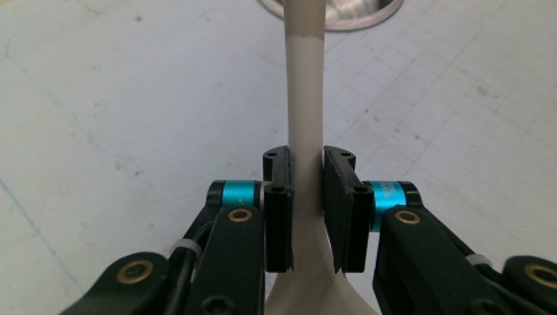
what depth is the spot at (319, 282) at Around 3.2 inches
Find the real distance, not the image one, between the spot at (319, 282) and the spot at (209, 122). Around 5.6 inches
If you measured straight from the spot at (343, 96) to the spot at (71, 194) with a ruler, what would you get? Around 7.5 inches
Checking: how far is the spot at (71, 194) from my camera right now? Around 6.8 inches
What depth does the camera see the spot at (319, 219) at? Around 3.9 inches
What distance separates the spot at (42, 92) from the camera? Around 8.0 inches
Based on this photo, what's the distance between the spot at (319, 219) and the spot at (42, 92)? Around 8.8 inches
More than 3.9 inches between the camera and the spot at (209, 122)? Yep
